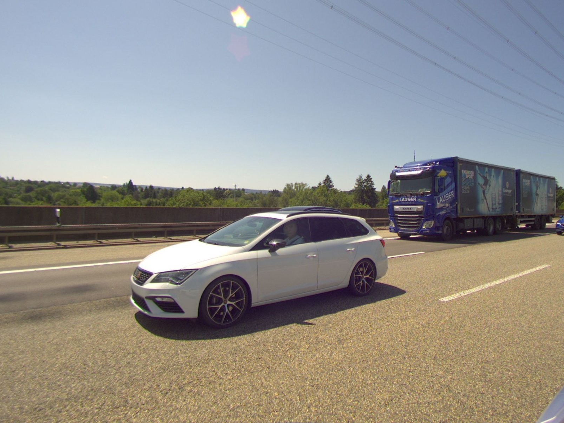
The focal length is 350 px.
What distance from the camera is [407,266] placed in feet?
29.2

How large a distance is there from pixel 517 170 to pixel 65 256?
23.8m

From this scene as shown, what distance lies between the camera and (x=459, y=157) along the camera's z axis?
16.5 m

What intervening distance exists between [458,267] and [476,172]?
36.6 ft

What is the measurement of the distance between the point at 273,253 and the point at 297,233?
0.89 metres

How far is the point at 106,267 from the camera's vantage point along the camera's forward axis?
8904 mm

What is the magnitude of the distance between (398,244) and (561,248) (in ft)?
19.5

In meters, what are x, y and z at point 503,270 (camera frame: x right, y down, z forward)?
(5.35, 1.38, 8.19)

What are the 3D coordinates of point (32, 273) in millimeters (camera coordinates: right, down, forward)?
(-5517, 1312, 8060)

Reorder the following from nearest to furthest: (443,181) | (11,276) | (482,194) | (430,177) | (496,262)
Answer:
(11,276)
(496,262)
(443,181)
(430,177)
(482,194)

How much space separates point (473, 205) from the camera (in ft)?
57.3

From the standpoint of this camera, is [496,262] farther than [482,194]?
No

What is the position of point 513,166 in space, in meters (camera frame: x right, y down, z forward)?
(14.12, -2.64, 20.63)

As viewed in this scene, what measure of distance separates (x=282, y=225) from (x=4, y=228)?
11433mm

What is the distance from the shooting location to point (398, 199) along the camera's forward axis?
16.5 metres

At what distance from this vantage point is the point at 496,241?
595 inches

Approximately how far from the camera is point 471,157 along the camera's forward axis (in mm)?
16995

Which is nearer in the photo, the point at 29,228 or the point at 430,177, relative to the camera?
the point at 29,228

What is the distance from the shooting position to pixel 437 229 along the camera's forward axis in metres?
15.7

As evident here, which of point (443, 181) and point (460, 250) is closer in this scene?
point (460, 250)

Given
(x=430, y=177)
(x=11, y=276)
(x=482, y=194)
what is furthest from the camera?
(x=482, y=194)

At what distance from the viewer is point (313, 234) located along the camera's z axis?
5.43 m

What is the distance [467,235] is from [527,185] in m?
7.66
